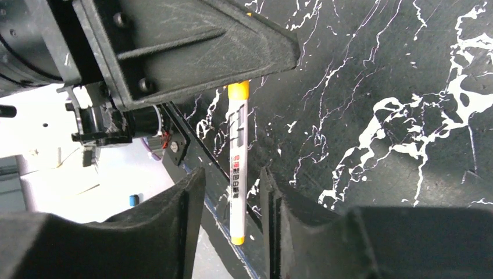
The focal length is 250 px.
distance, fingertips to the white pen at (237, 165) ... 0.7 centimeters
